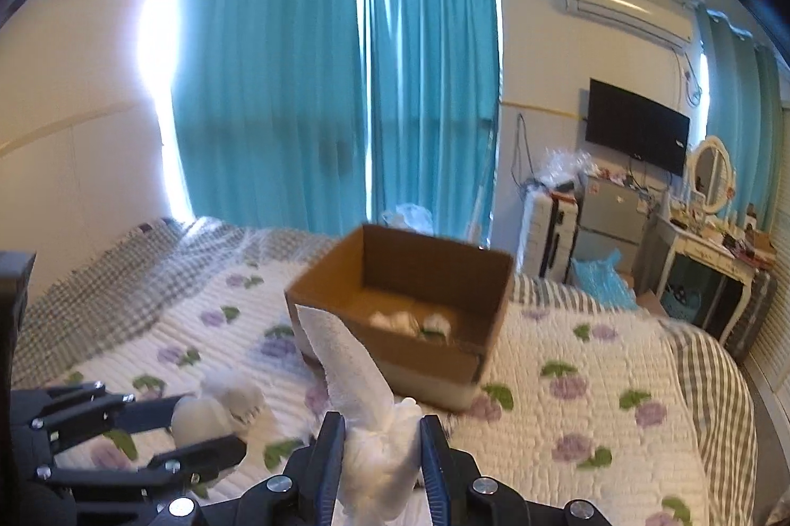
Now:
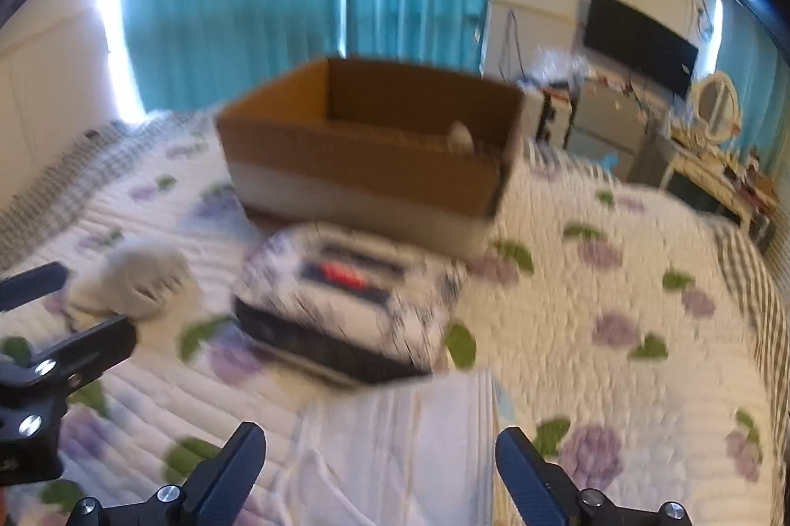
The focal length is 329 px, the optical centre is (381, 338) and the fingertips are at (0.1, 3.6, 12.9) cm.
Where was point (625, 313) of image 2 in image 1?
[582, 432]
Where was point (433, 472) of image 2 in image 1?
out of view
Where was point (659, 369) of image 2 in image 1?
[599, 475]
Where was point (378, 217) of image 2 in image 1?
[400, 381]
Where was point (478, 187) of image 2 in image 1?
[465, 368]
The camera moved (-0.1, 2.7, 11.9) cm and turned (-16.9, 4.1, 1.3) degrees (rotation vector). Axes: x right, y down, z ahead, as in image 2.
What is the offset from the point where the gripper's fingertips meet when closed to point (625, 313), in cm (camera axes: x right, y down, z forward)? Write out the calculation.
Match in image 1: (582, 432)
Lens distortion: too large to triangulate
Estimated depth ≈ 21.7 cm
Right of the camera ≈ 20.3 cm
Down from the camera ≈ -2.1 cm
Offset = (right, down, depth) - fingertips = (20.3, -2.1, 21.7) - (0.1, 3.6, 12.9) = (20.2, -5.7, 8.8) cm
Between the fingers? no
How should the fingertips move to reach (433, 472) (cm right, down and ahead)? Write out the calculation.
Match in image 1: out of view, so can't triangulate
Estimated depth ≈ 11.3 cm
Right of the camera ≈ 1.9 cm
Down from the camera ≈ 5.0 cm
Offset = (right, down, depth) - fingertips = (1.9, 5.0, 11.3) - (0.1, 3.6, 12.9) = (1.8, 1.4, -1.6) cm
Between the fingers? yes
